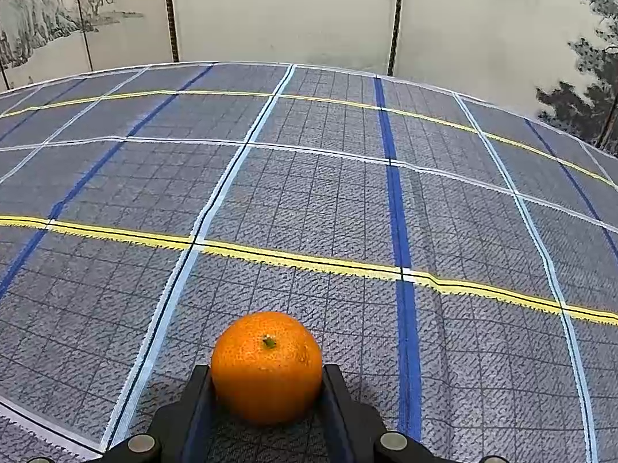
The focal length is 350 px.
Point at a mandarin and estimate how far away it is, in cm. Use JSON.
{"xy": [265, 368], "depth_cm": 10.2}
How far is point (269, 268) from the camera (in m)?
0.164
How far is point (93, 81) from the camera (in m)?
0.399
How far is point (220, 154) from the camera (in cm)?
23.3
